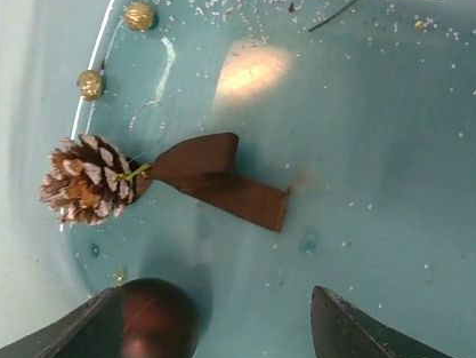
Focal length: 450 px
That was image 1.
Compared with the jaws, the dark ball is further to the left in the image.
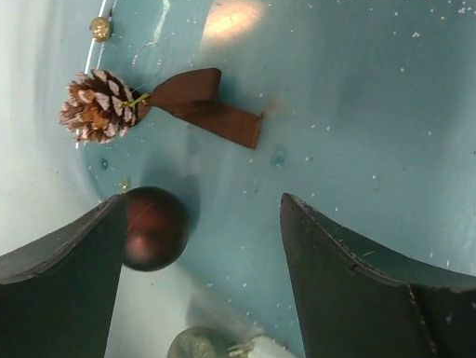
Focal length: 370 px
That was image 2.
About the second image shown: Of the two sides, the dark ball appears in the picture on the left.
